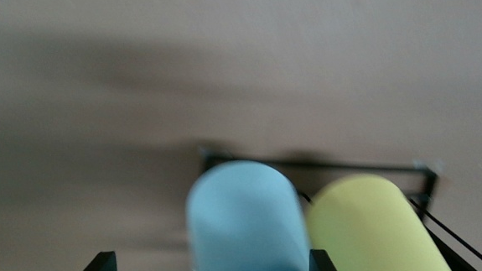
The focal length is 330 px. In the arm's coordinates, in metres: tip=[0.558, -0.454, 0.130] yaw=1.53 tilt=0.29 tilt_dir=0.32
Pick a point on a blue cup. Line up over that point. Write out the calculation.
Blue cup: pixel (250, 251)
Spot straight below the gripper: (214, 256)
Offset right in the image ~ 0.019 m
Offset up in the image ~ 0.004 m
Image right, in the arm's axes = (cos(yaw), sin(yaw)) = (cos(1.53), sin(1.53)) = (0.041, 0.999)
Image up, in the arm's axes = (-sin(yaw), cos(yaw)) = (-0.999, 0.041)
Move = offset right * image right + offset up * image up = 0.019 * (0.041, 0.999) + 0.004 * (-0.999, 0.041) = (-0.003, 0.019) m
Target = tip + move = (0.558, -0.454) + (-0.003, 0.019) = (0.555, -0.435) m
Length of the move = sqrt((-0.003)**2 + 0.019**2) = 0.019 m
Lined up before moving (within 0.02 m)? 0.019 < 0.02, so yes
